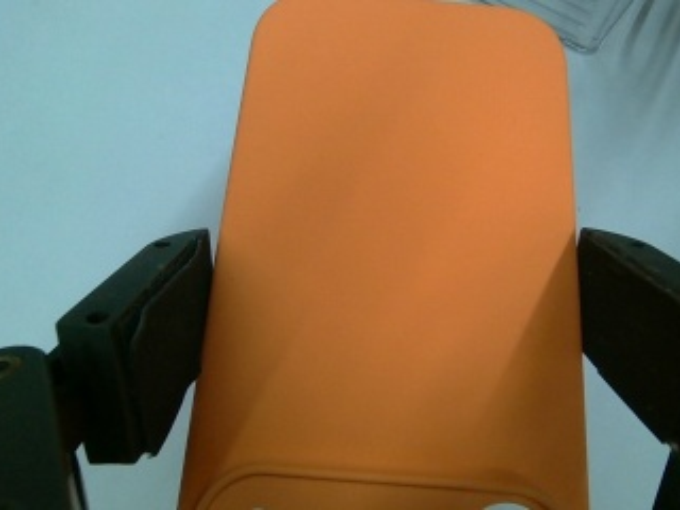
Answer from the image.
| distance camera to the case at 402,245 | 0.085m |
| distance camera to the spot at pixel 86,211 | 0.207m |
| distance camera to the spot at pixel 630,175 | 0.221m |
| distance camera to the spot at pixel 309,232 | 0.086m |
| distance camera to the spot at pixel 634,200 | 0.216m |
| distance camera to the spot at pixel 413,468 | 0.075m |
